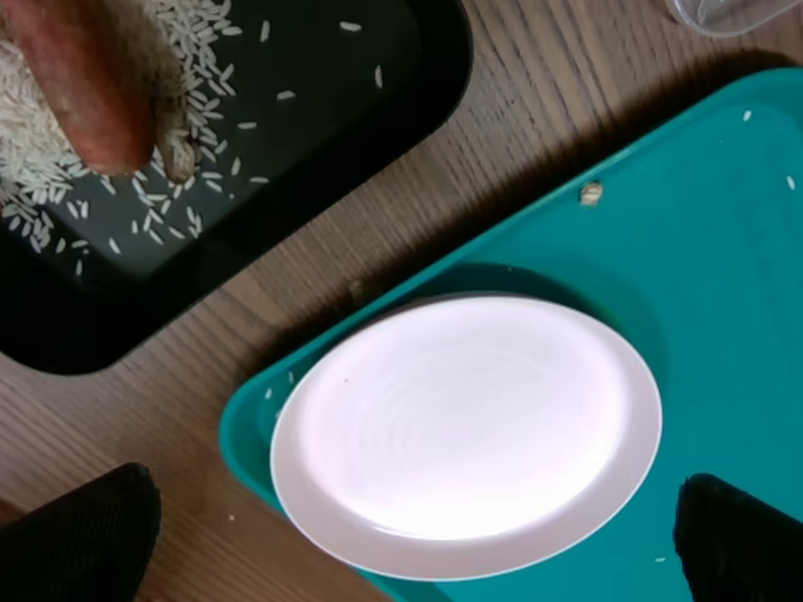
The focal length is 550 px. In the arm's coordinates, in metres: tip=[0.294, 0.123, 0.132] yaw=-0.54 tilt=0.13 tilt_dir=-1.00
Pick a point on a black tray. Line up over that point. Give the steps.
Black tray: pixel (61, 319)
Where the gripper would land: (375, 212)
Error right in the picture ≈ -0.121 m
Error up in the picture ≈ -0.032 m
Picture right, in the arm's axes = (cos(yaw), sin(yaw)) = (cos(-0.54), sin(-0.54)) = (0.858, -0.514)
Picture up, in the arm's axes = (-sin(yaw), cos(yaw)) = (0.514, 0.858)
Move = error right × picture right + error up × picture up = -0.121 × (0.858, -0.514) + (-0.032) × (0.514, 0.858) = (-0.120, 0.035) m
Goal = tip + move = (0.294, 0.123) + (-0.120, 0.035) = (0.174, 0.158) m
Distance to move = √((-0.120)² + 0.035²) = 0.125 m
Lined up before the move (within 0.02 m)? 0.125 ≥ 0.02, so no
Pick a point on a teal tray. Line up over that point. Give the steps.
Teal tray: pixel (691, 260)
Where the gripper would land: (375, 212)
Error right in the picture ≈ 0.139 m
Error up in the picture ≈ -0.025 m
Picture right, in the arm's axes = (cos(yaw), sin(yaw)) = (cos(-0.54), sin(-0.54)) = (0.858, -0.514)
Picture up, in the arm's axes = (-sin(yaw), cos(yaw)) = (0.514, 0.858)
Move = error right × picture right + error up × picture up = 0.139 × (0.858, -0.514) + (-0.025) × (0.514, 0.858) = (0.106, -0.093) m
Goal = tip + move = (0.294, 0.123) + (0.106, -0.093) = (0.400, 0.030) m
Distance to move = √(0.106² + (-0.093)²) = 0.141 m
Lined up before the move (within 0.02 m)? 0.141 ≥ 0.02, so no
